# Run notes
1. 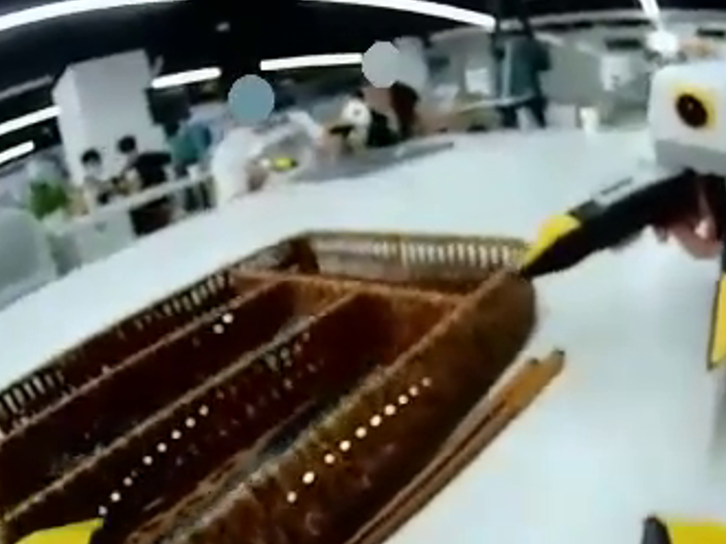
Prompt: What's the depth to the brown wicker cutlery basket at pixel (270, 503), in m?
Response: 0.14

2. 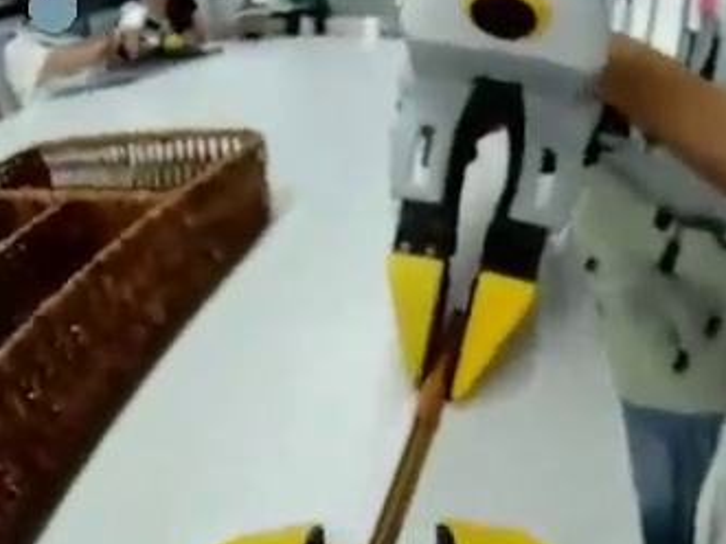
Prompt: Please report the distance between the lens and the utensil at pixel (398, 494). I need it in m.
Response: 0.13

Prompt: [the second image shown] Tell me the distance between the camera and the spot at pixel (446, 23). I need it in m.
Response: 0.15

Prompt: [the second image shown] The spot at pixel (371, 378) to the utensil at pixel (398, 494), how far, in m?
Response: 0.05

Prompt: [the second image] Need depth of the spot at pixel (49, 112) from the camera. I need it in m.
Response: 0.74

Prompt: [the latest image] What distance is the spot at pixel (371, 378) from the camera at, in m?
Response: 0.18

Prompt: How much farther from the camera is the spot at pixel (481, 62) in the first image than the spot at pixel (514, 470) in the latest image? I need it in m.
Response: 4.33

